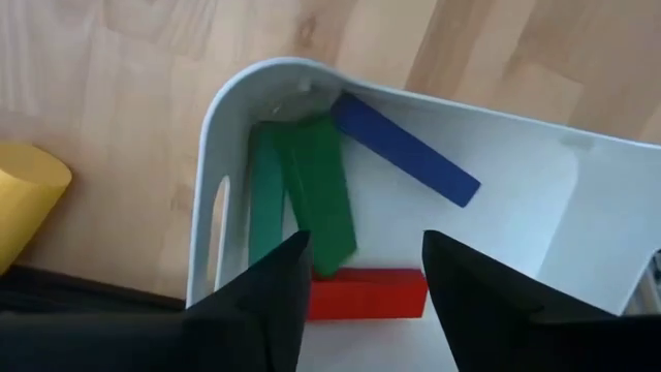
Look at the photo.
What is the camera-frame offset (left/right, up/down, forward/back) of the blue bar located at 405,150 relative to the red bar located at 367,295? 1.5 cm right, 7.6 cm up, 2.7 cm back.
In the robot's view, is the blue bar located at 405,150 narrower than 3 cm? Yep.
